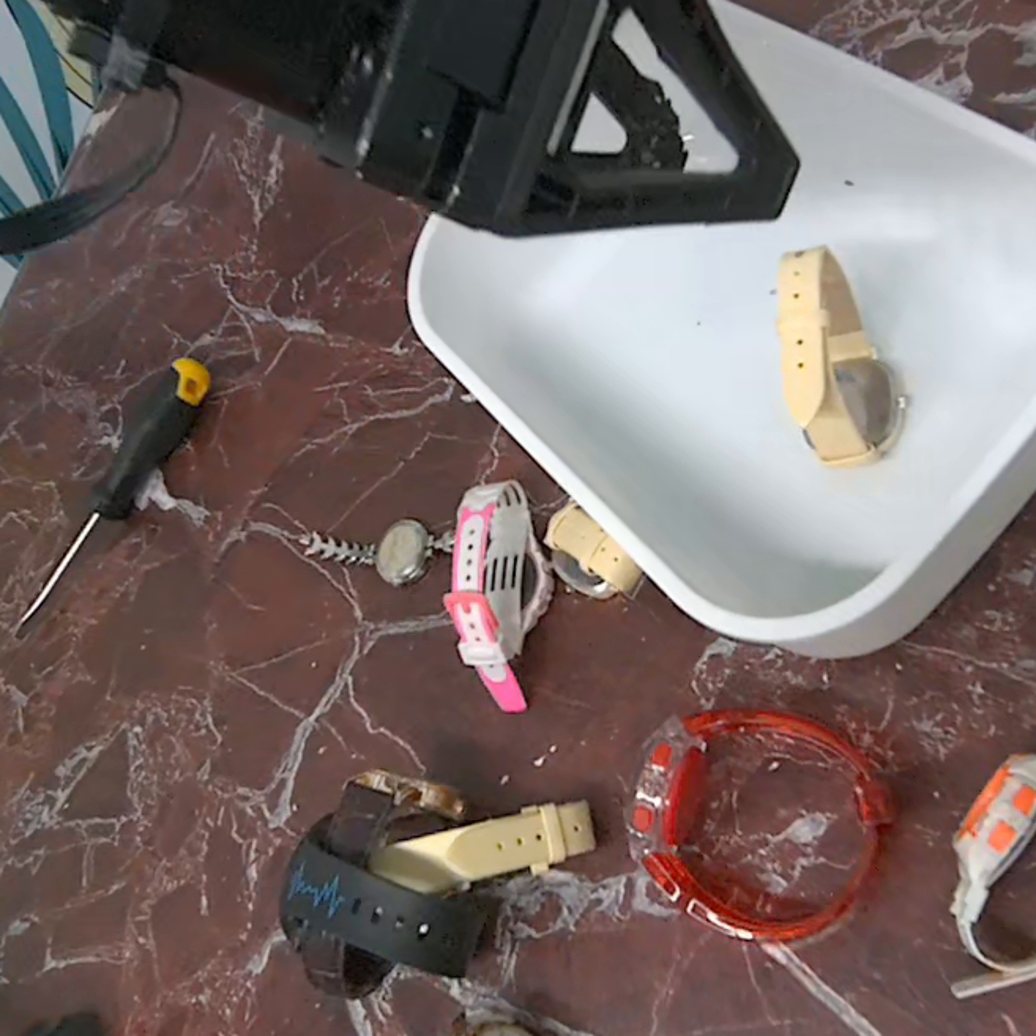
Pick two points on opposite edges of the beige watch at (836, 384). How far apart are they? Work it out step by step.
Real size ≈ 6.7 cm
Edge pixels: (779, 266), (873, 459)
Apparent size = √((873 - 779)² + (459 - 266)²) = 215 px
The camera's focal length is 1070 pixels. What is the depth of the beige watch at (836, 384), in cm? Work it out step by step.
Depth = focal length · real size / apparent size = 1070 · 6.7 / 215 = 33.3 cm
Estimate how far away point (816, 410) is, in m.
0.342
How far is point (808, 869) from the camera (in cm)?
32.8
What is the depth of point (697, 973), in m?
0.332
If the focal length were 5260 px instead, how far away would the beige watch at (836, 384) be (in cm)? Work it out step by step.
Depth = focal length · real size / apparent size = 5260 · 6.7 / 215 = 163.9 cm
